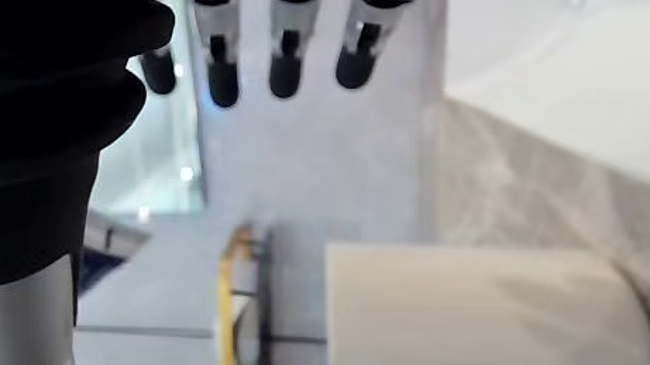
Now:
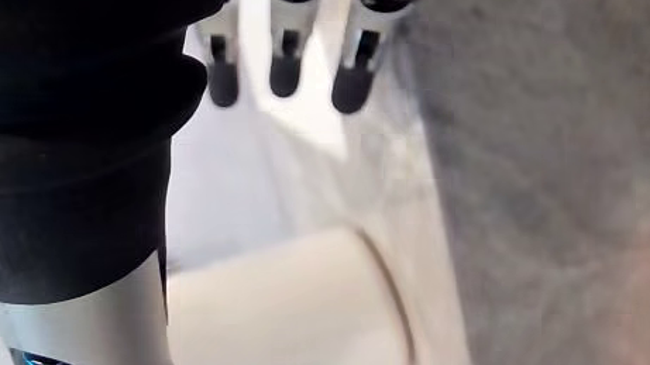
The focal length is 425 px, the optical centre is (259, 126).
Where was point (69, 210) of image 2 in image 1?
on the gripper
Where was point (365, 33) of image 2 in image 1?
on the gripper
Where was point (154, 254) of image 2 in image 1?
on the gripper
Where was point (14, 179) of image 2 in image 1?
on the gripper
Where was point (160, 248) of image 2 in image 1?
on the gripper
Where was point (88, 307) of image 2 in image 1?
on the gripper
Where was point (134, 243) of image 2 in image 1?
on the gripper
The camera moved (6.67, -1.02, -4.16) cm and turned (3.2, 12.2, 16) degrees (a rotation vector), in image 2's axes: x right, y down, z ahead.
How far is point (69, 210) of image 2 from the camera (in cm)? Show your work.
Match in image 1: it moves with the camera, so can't triangulate
Estimated depth ≈ 6.1 cm
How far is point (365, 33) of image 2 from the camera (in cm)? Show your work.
Match in image 1: it moves with the camera, so can't triangulate
Estimated depth ≈ 12.8 cm
